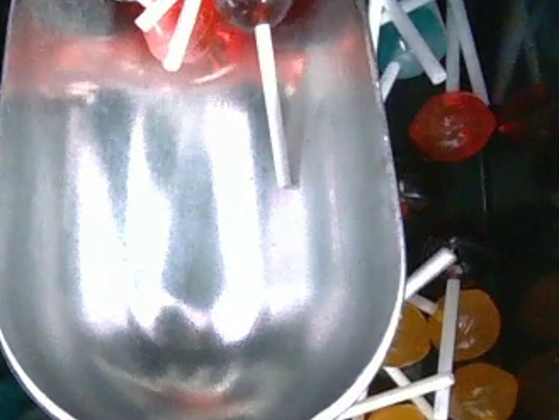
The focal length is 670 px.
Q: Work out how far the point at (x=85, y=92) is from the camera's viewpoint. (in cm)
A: 11.2 cm
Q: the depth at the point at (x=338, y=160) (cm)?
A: 10.6 cm
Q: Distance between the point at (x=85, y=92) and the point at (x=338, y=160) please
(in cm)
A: 4.4 cm
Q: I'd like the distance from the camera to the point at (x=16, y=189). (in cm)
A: 9.7 cm
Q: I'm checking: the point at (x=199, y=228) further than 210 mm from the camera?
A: no
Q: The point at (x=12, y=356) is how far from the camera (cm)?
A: 8.4 cm
